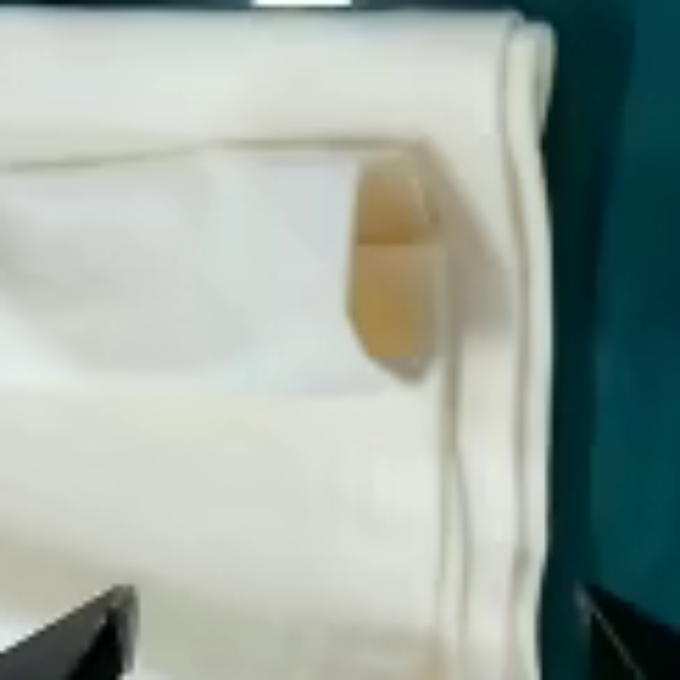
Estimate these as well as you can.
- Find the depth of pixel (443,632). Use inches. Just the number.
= 9.5
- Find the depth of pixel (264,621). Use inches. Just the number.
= 10.0
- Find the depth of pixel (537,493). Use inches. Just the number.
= 9.0
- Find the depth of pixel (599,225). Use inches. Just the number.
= 8.5
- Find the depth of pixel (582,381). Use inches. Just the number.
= 8.9
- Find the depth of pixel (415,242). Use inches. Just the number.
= 8.7
